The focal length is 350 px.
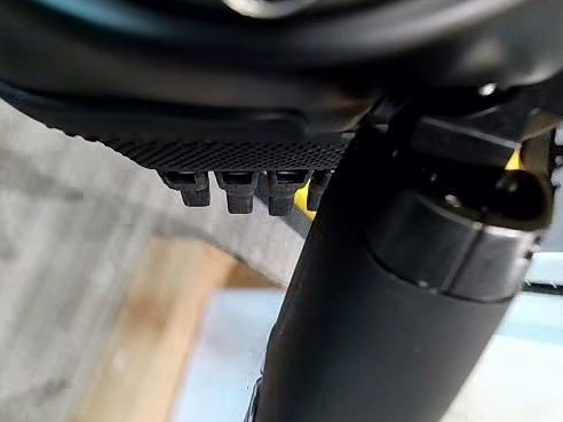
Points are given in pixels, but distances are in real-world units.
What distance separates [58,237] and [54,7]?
68.6 cm

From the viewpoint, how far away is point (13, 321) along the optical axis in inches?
22.09

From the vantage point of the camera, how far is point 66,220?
0.627 m

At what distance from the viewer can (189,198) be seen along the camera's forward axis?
0.163 m

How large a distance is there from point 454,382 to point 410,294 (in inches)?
1.07

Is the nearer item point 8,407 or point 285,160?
point 285,160

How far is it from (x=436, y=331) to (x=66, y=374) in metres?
0.775

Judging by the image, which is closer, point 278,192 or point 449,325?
point 449,325

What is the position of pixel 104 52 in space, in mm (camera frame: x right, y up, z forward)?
(-26, 23, 52)

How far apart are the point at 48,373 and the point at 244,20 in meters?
0.773

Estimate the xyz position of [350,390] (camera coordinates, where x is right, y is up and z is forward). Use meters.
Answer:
(0.015, -0.040, 0.076)

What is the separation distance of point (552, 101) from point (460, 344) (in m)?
0.044

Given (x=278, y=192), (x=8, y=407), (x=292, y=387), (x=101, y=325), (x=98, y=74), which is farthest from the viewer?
(x=101, y=325)

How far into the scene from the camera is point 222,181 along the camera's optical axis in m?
0.155

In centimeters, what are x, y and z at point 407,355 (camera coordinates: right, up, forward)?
(2.5, -2.9, 6.9)

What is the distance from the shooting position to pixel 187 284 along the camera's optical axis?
0.635 m

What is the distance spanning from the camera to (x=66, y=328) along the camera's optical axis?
0.631 m

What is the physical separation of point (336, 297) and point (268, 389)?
0.133ft

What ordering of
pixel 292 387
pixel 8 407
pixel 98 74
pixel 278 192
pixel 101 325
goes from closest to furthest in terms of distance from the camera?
1. pixel 98 74
2. pixel 292 387
3. pixel 278 192
4. pixel 8 407
5. pixel 101 325

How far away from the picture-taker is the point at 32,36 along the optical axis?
50mm

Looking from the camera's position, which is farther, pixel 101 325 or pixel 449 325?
pixel 101 325

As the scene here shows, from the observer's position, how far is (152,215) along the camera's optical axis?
0.774m

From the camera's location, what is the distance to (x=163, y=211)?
0.798 metres
